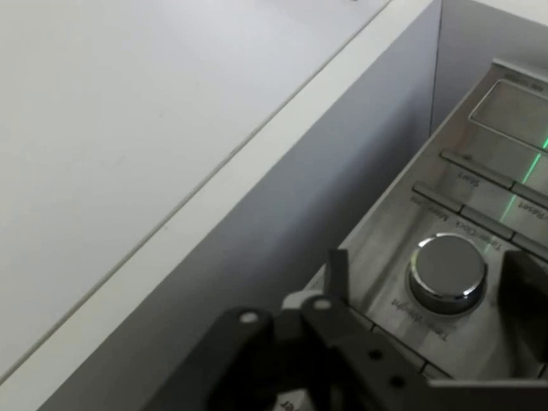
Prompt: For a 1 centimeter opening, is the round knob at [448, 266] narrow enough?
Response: No

